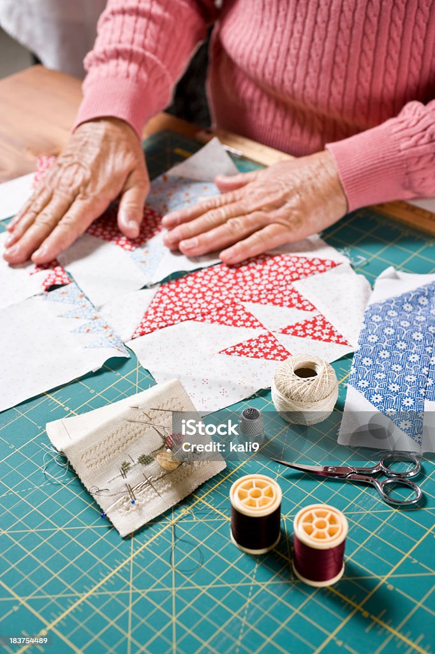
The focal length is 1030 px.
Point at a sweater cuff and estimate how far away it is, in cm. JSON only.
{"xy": [370, 167], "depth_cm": 92.2}
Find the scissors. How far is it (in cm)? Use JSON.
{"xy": [371, 474], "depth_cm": 71.4}
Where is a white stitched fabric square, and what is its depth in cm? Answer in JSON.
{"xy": [132, 456], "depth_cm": 72.4}
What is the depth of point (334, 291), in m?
0.866
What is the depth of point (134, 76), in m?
1.010
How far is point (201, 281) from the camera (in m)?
0.888
